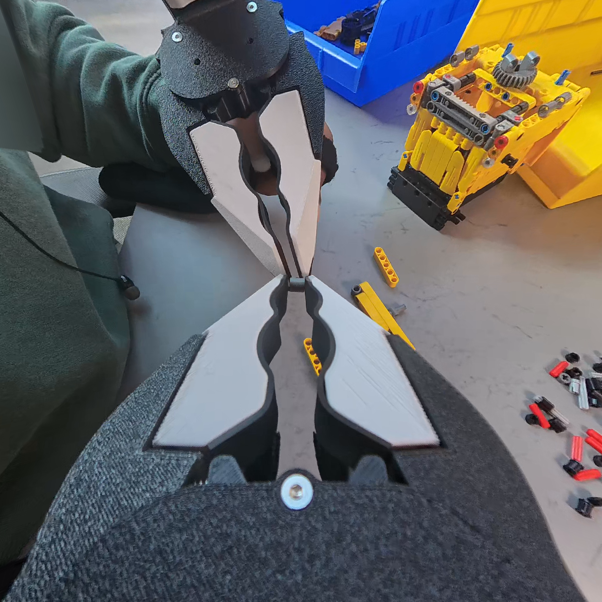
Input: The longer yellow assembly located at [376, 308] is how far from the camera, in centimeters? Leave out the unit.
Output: 23.6
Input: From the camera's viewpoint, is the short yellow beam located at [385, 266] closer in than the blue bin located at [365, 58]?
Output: yes
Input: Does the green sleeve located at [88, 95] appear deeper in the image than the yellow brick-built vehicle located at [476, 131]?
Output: yes
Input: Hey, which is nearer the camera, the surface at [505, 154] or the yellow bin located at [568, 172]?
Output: surface at [505, 154]
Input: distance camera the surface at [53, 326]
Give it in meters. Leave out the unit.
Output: 0.170
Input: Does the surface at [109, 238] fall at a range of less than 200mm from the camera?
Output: no
